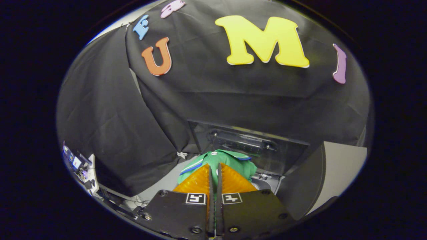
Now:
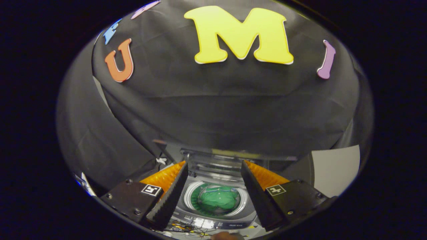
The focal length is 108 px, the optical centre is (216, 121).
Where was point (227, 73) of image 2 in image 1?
[254, 74]
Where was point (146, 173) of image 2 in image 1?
[164, 165]
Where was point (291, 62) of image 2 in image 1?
[308, 65]
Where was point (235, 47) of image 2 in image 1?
[260, 52]
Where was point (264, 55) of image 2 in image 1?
[284, 59]
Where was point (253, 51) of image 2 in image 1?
[275, 55]
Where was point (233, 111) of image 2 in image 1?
[258, 110]
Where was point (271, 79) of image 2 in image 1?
[291, 81]
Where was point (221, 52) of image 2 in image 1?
[248, 55]
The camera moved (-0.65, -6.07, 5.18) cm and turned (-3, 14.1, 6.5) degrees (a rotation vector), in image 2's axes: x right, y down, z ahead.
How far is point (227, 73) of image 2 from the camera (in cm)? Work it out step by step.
Match in image 1: (254, 74)
Lens distortion: too large to triangulate
Depth by eye ≈ 37.0 cm
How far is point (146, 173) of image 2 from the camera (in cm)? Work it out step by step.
Match in image 1: (164, 165)
Lens distortion: too large to triangulate
Depth by eye ≈ 96.0 cm
